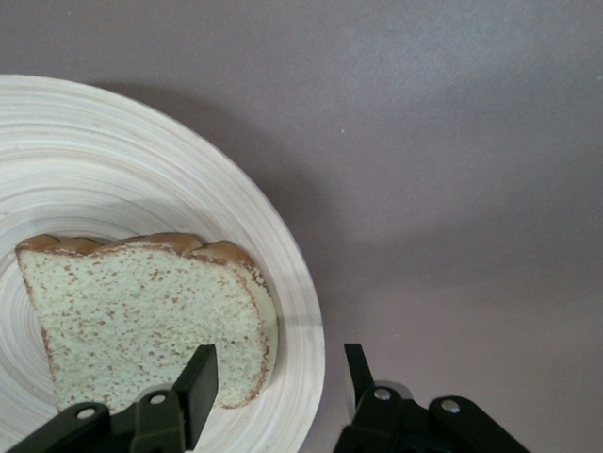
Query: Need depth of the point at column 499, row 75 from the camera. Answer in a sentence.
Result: Seen from the camera, the point at column 499, row 75 lies at a depth of 21.0 centimetres.
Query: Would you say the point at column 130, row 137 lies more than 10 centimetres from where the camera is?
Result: Yes
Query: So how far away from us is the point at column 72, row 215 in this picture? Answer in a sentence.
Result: Seen from the camera, the point at column 72, row 215 lies at a depth of 21.5 centimetres.
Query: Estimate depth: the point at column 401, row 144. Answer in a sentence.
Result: The range from the camera to the point at column 401, row 144 is 21.8 centimetres.
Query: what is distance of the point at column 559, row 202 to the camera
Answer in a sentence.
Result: From the look of it, the point at column 559, row 202 is 22.9 centimetres from the camera.
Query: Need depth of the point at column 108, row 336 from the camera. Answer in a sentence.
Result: The distance between the camera and the point at column 108, row 336 comes out to 21.6 centimetres.
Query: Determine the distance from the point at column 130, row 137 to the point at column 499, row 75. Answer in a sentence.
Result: The Euclidean distance from the point at column 130, row 137 to the point at column 499, row 75 measures 20.8 centimetres.
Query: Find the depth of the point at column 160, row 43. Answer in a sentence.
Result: From the look of it, the point at column 160, row 43 is 20.3 centimetres from the camera.
